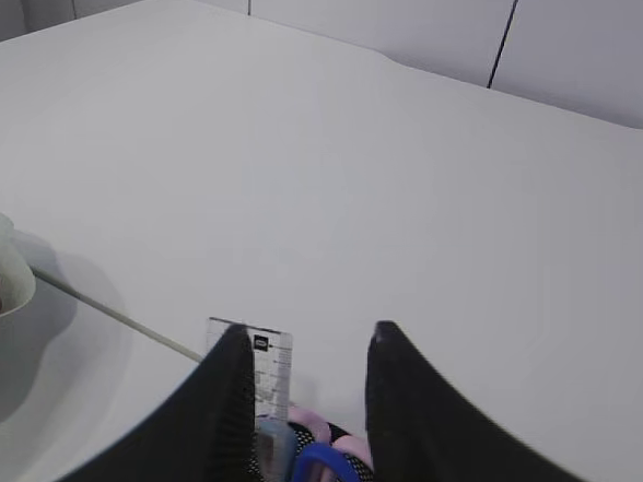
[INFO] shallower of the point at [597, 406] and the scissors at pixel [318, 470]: The scissors at pixel [318, 470]
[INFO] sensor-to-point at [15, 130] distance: 535 millimeters
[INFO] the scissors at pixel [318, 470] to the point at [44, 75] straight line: 624 millimeters
